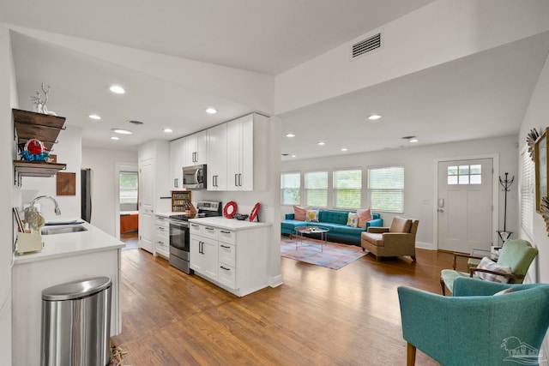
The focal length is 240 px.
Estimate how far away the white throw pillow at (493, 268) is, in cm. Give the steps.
Edges: (477, 266), (509, 280)
Actual span ≈ 35.7 cm
Span in pixels = √((509 - 477)² + (280 - 266)²) = 35 px
Distance from the camera = focal length · actual span / span in pixels = 240 · 35.7 / 35 = 244.8 cm
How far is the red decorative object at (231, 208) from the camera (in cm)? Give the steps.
Edges: (230, 200), (230, 218)
Actual span ≈ 30.3 cm
Span in pixels = 218 - 200 = 18 px
Distance from the camera = focal length · actual span / span in pixels = 240 · 30.3 / 18 = 404.0 cm
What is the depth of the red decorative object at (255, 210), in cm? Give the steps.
Edges: (256, 202), (254, 221)
Actual span ≈ 27.9 cm
Span in pixels = √((256 - 254)² + (221 - 202)²) = 19 px
Distance from the camera = focal length · actual span / span in pixels = 240 · 27.9 / 19 = 352.4 cm
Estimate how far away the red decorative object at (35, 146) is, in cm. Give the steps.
Edges: (24, 149), (45, 149)
Actual span ≈ 15.7 cm
Span in pixels = 45 - 24 = 21 px
Distance from the camera = focal length · actual span / span in pixels = 240 · 15.7 / 21 = 179.4 cm
